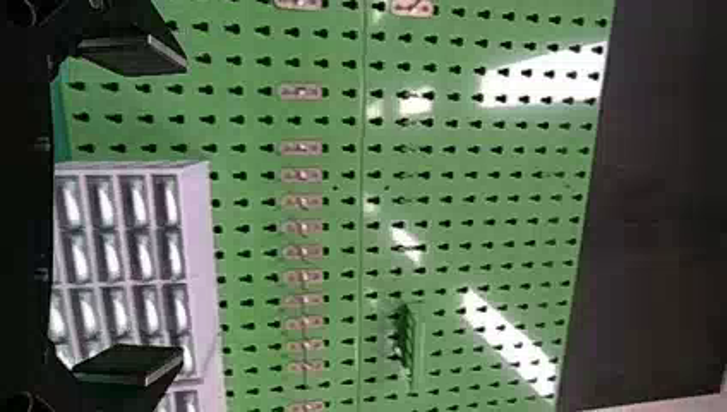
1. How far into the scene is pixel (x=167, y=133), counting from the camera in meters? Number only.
0.634
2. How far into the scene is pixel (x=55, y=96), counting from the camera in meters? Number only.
0.581
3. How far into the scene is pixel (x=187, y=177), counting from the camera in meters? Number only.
0.539
